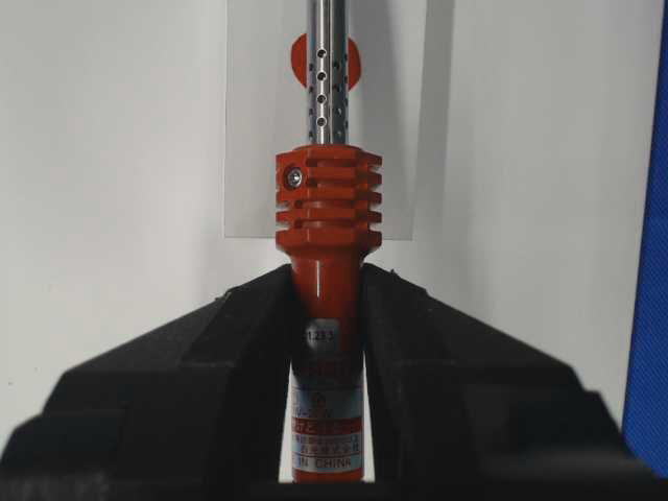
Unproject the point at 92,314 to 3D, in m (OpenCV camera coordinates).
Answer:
(-0.072, 0.017, 0.206)

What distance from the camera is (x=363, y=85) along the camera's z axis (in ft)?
0.637

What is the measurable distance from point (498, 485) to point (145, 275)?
0.524 feet

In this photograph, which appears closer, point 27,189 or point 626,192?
point 27,189

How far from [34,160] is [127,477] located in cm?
15.7

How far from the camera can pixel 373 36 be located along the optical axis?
192 mm

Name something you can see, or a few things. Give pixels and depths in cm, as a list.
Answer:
- soldering iron (326, 240): 14.3 cm

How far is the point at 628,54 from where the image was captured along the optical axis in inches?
8.54

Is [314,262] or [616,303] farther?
[616,303]

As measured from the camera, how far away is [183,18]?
0.642ft

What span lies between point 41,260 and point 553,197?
161mm

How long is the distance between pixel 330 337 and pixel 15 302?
110 mm

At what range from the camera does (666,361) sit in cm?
24.9

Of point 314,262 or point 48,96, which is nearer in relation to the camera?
point 314,262

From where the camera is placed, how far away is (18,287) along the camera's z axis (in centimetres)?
20.2

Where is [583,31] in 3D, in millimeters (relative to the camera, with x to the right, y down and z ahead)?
(80, -72, 213)

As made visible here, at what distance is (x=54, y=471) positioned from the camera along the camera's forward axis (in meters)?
0.065

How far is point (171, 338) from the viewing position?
0.094 metres
